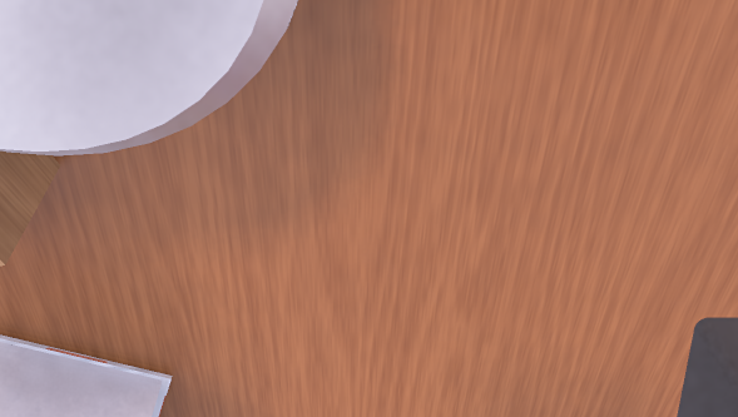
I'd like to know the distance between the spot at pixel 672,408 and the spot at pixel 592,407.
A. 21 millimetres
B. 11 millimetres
A
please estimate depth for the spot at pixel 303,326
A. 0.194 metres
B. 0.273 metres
A
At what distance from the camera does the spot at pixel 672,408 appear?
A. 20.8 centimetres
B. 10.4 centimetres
A
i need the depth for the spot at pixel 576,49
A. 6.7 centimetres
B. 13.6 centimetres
B
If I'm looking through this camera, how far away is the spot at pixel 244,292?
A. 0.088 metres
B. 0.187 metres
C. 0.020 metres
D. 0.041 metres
B
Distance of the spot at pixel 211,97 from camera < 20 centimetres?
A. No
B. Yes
B
